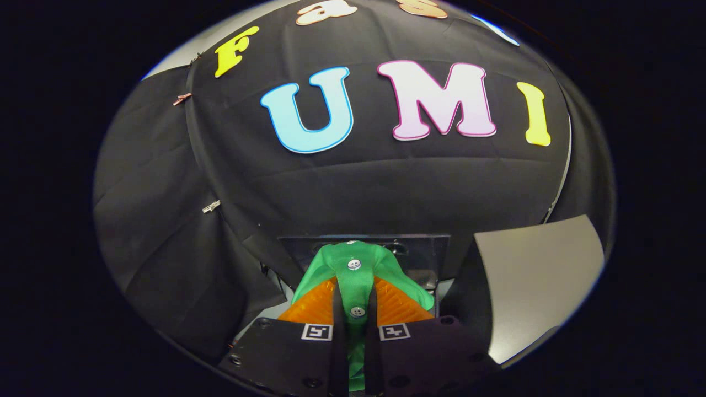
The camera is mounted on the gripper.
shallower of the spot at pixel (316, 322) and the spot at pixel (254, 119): The spot at pixel (316, 322).
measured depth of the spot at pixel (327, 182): 63.4 cm.
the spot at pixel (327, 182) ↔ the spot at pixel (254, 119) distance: 41.2 cm.
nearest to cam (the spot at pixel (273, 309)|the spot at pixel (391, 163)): The spot at pixel (391, 163).
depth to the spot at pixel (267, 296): 106.1 cm.
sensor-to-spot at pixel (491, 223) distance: 60.6 cm.
